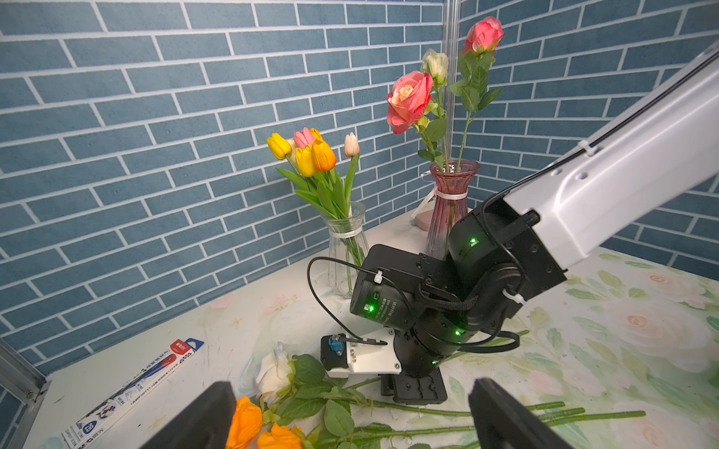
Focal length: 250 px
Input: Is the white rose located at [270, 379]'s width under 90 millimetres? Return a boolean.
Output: true
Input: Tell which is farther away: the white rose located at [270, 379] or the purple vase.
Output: purple vase
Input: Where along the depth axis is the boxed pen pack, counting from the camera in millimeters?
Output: 378
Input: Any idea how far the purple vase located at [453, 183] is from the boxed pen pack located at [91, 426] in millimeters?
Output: 723
